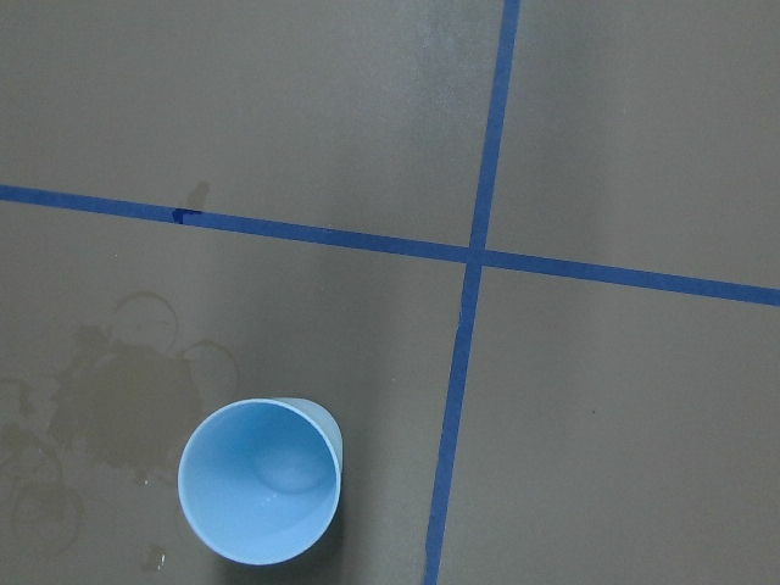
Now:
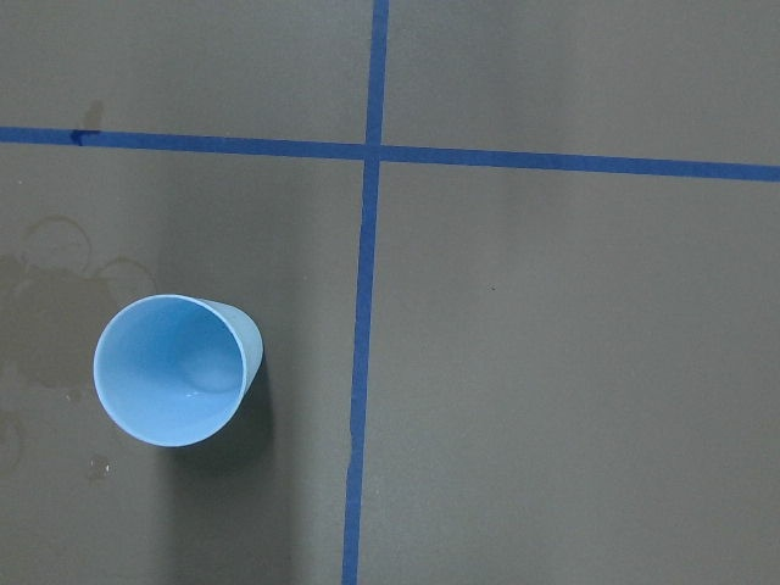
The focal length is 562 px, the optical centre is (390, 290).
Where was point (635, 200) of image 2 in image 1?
[750, 331]
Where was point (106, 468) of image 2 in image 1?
[161, 558]
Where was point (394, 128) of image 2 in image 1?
[500, 234]
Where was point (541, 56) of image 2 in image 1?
[658, 175]
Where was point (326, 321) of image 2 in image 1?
[410, 427]
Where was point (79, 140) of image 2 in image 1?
[181, 219]
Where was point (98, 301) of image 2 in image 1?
[177, 383]
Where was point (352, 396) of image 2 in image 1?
[431, 512]
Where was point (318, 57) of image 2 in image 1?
[429, 158]
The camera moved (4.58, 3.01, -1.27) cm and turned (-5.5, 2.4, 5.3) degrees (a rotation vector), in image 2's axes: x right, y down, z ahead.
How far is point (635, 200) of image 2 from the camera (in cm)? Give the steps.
Same point in image 1: (750, 331)
Lens distortion: small
With the camera's turn undone = (750, 331) rotated by (5.5, -2.4, -5.3) degrees = (718, 245)
Shift in x = 718 - 635 = 83 px
Pixels from centre = 718 - 390 = 328 px
Depth = (focal length * move right - pixels from centre * move ahead) / shift = (562 * 4.58 - 328 * (-1.27)) / 83 = (2573.96 - (-416.56)) / 83 = 2990.52 / 83 = 36.0 cm
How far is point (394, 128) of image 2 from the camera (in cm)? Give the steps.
Same point in image 1: (500, 234)
Lens distortion: small
With the camera's turn undone = (500, 234) rotated by (5.5, -2.4, -5.3) degrees = (469, 171)
Shift in x = 469 - 394 = 75 px
Pixels from centre = 469 - 390 = 79 px
Depth = (focal length * move right - pixels from centre * move ahead) / shift = (562 * 4.58 - 79 * (-1.27)) / 75 = (2573.96 - (-100.33)) / 75 = 2674.29 / 75 = 35.7 cm
